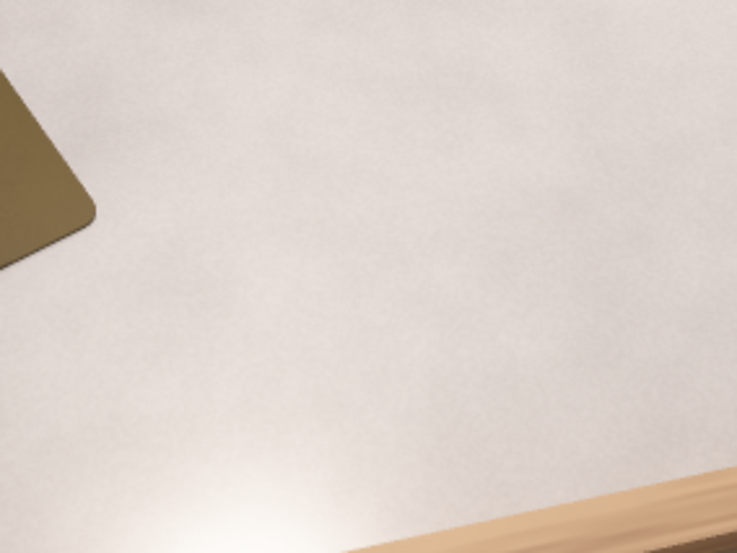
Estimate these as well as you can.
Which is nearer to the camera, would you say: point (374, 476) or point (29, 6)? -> point (374, 476)
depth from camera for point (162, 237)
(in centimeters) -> 17.5
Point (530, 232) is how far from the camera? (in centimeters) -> 17.8
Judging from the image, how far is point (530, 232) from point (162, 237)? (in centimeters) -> 5.5
